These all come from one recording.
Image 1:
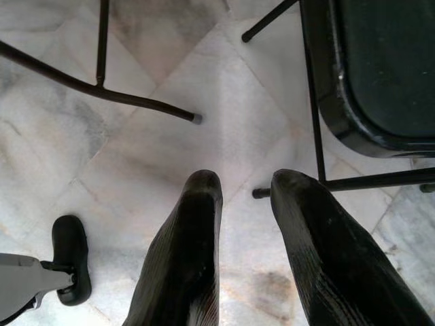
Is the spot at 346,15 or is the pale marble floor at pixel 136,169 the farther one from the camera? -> The pale marble floor at pixel 136,169.
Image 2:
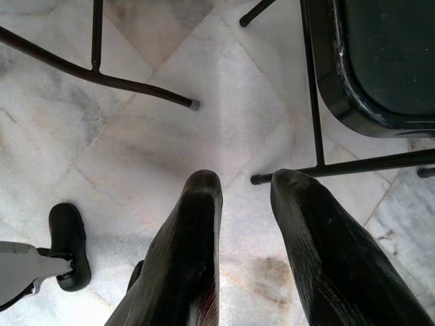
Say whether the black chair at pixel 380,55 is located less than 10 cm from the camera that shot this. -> No.
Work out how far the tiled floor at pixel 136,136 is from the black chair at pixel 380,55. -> 54.4 cm.
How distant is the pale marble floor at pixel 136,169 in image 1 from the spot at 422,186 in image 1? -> 72.9 cm.
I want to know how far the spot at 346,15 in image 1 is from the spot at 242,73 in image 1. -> 46.4 cm.
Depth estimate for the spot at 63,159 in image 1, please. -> 66.2 cm.
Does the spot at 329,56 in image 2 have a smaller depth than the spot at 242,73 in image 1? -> Yes.
